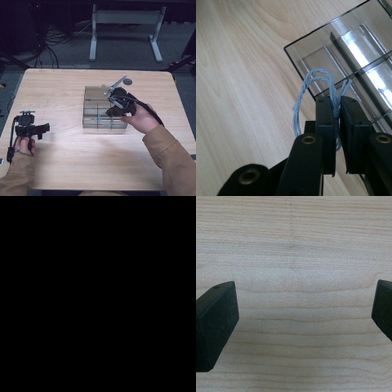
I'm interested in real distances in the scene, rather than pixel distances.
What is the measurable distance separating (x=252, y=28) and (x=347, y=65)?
14.5cm

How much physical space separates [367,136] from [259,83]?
19.5 cm

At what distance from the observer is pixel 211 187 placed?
23.1cm

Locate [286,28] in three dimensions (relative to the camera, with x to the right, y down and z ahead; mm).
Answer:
(-10, -99, 255)

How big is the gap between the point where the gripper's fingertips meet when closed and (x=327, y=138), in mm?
39

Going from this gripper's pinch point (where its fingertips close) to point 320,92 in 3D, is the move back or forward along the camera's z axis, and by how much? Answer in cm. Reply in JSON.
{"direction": "forward", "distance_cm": 11.8}

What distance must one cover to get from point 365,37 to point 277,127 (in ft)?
0.549

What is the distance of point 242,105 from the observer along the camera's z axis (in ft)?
0.803

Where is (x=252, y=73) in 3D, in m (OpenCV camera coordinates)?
(-0.054, -0.033, 0.251)

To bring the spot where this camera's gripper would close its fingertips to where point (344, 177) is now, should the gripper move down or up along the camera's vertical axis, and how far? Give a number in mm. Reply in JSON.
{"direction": "down", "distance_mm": 88}

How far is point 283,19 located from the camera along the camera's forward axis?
0.259 metres

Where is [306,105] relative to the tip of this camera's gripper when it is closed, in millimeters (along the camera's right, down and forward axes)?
(-9, 3, 118)

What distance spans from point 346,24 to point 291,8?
9.1 cm

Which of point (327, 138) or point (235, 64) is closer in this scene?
point (327, 138)

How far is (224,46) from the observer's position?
0.875ft

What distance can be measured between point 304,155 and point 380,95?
0.186m

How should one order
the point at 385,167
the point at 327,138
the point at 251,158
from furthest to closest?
1. the point at 251,158
2. the point at 327,138
3. the point at 385,167

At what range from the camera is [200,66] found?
0.267m

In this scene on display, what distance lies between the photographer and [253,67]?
0.828ft

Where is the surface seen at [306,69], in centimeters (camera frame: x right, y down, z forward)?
(1.7, -3.7, 23.6)

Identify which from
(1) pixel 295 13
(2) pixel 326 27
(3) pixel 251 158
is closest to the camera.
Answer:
(2) pixel 326 27

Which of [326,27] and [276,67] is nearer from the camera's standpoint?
[326,27]

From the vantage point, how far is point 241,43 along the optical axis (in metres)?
0.263

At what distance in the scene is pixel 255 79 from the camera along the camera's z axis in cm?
24.8

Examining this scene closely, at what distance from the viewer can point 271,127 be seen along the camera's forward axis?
0.231m

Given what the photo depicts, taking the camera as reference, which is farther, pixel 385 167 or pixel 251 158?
pixel 251 158

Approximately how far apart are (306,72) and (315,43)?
3.8cm
